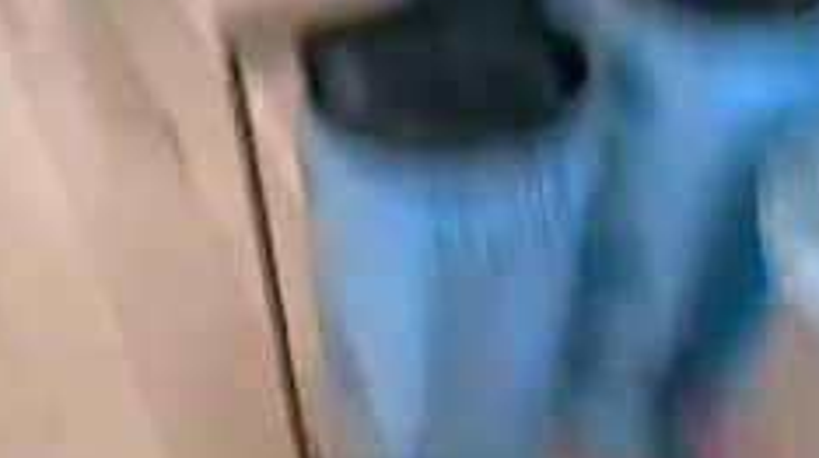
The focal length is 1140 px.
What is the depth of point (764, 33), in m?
0.220
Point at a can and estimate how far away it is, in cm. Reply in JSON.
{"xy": [726, 5], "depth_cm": 22.4}
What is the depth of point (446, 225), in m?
0.205
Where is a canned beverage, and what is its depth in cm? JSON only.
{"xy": [446, 127], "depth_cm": 20.3}
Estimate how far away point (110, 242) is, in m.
0.447
